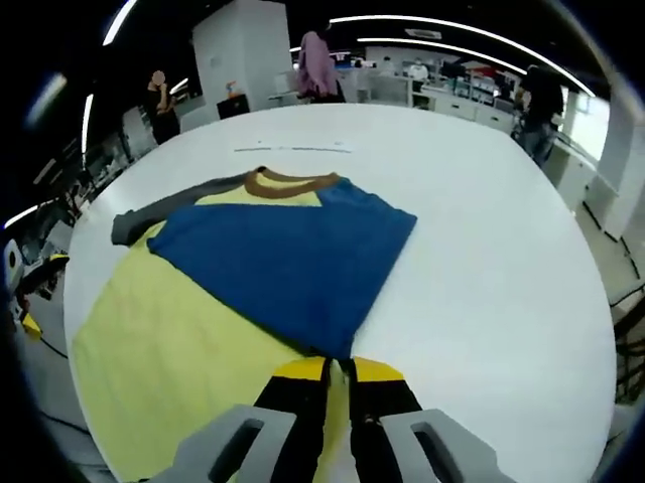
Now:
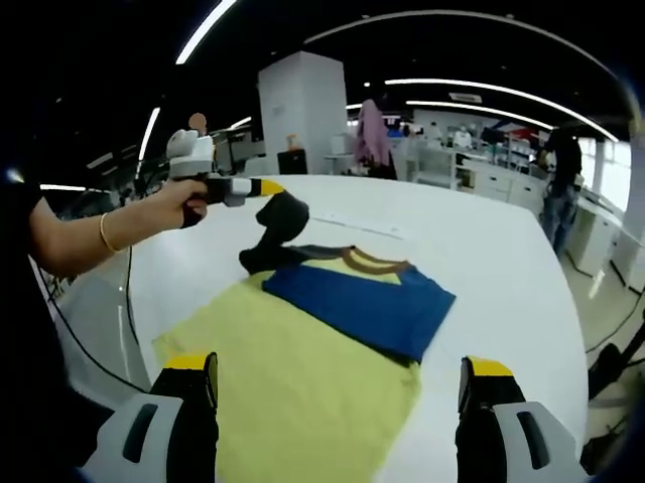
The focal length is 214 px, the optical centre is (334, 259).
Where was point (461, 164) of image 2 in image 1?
[418, 91]
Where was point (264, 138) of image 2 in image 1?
[202, 92]
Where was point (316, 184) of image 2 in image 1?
[250, 118]
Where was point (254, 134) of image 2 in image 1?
[192, 90]
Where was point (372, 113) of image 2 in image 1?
[314, 43]
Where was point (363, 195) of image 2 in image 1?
[300, 118]
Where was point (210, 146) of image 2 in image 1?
out of view
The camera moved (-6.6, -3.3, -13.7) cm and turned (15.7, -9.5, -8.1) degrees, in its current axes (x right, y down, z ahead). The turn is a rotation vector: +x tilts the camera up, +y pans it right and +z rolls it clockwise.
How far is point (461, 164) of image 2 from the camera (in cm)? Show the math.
Same point in image 1: (418, 91)
Lens distortion: too large to triangulate
Depth ≈ 178.4 cm
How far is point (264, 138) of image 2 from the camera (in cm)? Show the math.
Same point in image 1: (202, 92)
Lens distortion: too large to triangulate
Depth ≈ 295.8 cm
